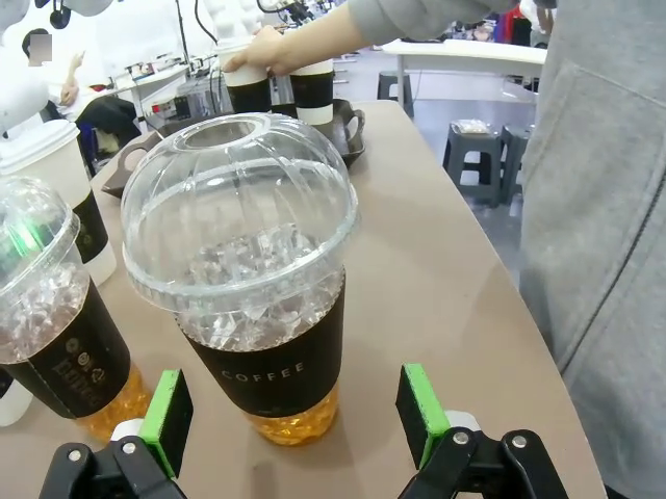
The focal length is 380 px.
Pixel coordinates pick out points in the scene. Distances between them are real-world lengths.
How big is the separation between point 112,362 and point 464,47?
2.027m

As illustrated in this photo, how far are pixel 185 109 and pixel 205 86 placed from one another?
0.210 meters

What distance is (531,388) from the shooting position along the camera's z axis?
217mm

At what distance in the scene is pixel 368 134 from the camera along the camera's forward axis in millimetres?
596

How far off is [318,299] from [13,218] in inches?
5.29

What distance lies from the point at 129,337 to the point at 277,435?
0.171 m

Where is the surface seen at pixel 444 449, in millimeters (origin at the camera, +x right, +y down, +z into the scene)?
(28, 47, 83)

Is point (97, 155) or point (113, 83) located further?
point (97, 155)

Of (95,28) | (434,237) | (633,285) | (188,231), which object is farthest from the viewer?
(95,28)

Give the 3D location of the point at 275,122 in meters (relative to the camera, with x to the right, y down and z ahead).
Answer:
(-0.019, -0.046, 0.119)

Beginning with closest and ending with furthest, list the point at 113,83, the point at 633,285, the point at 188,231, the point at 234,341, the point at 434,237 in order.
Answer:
the point at 188,231
the point at 234,341
the point at 633,285
the point at 434,237
the point at 113,83

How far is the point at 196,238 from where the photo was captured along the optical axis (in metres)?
0.106

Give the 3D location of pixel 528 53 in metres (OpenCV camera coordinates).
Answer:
(1.026, -1.085, 1.586)

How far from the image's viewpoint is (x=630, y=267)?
18.0 cm

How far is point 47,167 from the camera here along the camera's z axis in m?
0.251

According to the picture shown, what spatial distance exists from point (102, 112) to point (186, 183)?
9.647 feet

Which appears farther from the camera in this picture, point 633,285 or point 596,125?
point 596,125

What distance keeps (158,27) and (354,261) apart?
2357 millimetres

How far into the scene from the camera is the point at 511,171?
1.911 m

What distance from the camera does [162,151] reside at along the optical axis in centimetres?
11.2

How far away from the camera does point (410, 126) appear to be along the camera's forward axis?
61.0cm

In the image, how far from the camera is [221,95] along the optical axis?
2.076m

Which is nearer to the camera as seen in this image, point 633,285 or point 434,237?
point 633,285
